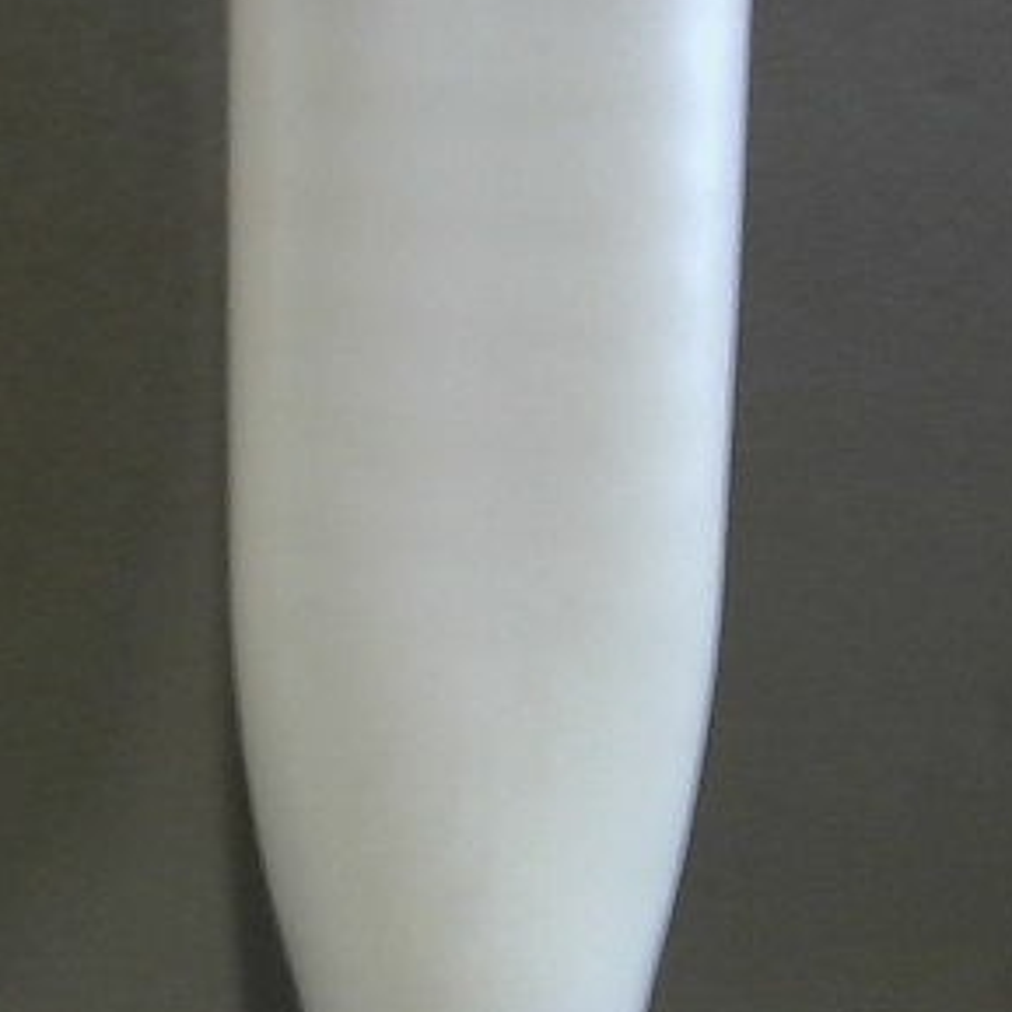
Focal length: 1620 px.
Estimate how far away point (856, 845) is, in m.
0.183
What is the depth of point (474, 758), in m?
0.109
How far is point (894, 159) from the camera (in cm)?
17.2
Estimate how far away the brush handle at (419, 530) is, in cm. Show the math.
Physical size ≈ 3.5 cm
Endpoints: (232, 529), (726, 533)
Size in pixels = √((726 - 232)² + (533 - 529)²) = 494 px
Distance from the camera = focal length · physical size / size in pixels = 1620 · 3.5 / 494 = 11.5 cm
